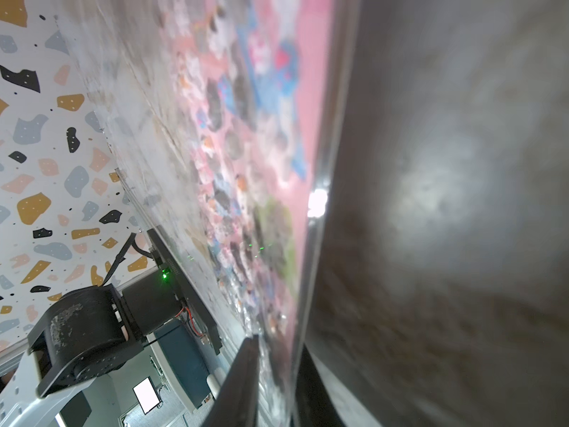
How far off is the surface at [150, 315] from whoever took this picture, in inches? 11.3 inches
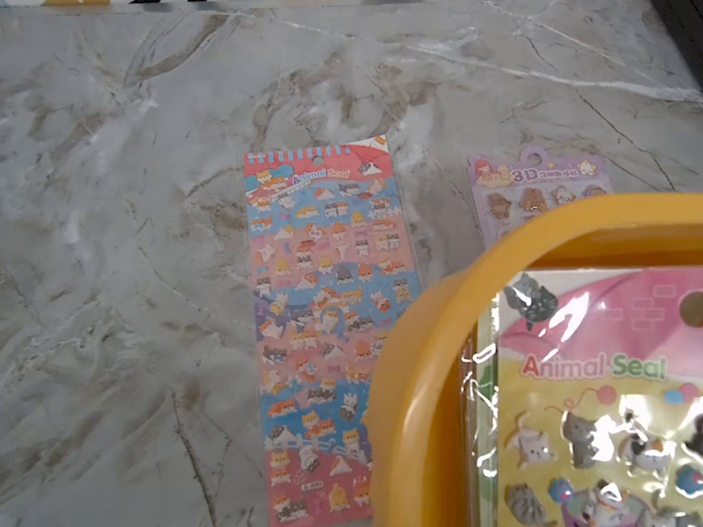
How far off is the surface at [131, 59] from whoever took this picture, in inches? 14.7 inches
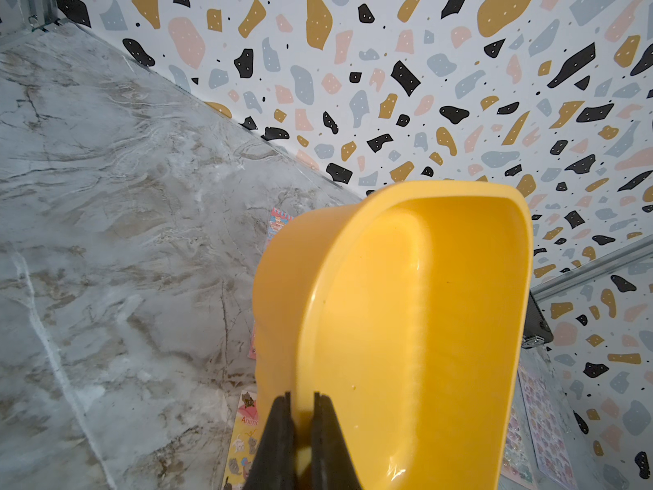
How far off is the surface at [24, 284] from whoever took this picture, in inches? 8.0 inches
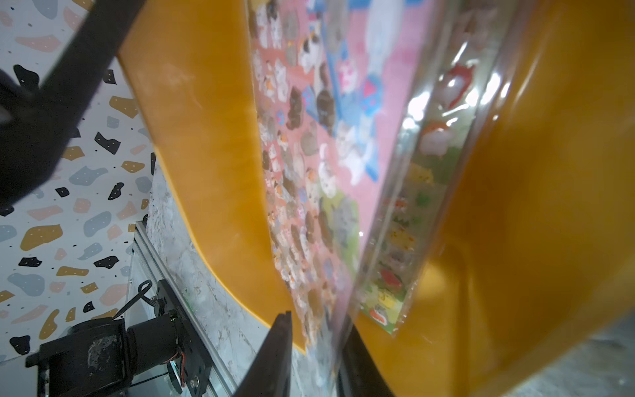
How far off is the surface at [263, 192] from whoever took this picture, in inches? 6.2 inches
